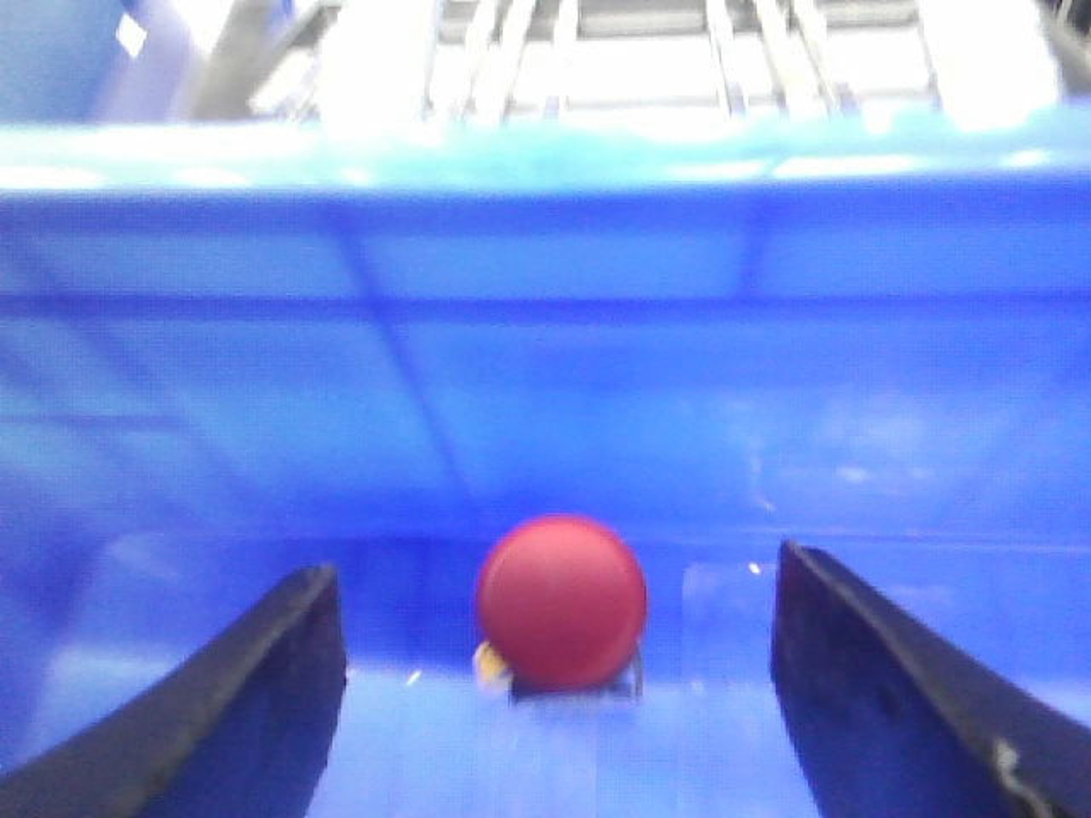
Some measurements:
Query: What's the z-distance of the red button at pixel (x=563, y=592) from the camera?
(A) 64.1 centimetres
(B) 120.3 centimetres
(C) 34.2 centimetres
(D) 18.2 centimetres
Result: (D)
Query: Width of the red button at pixel (x=563, y=592) please.
(A) 2.4 centimetres
(B) 3.6 centimetres
Result: (B)
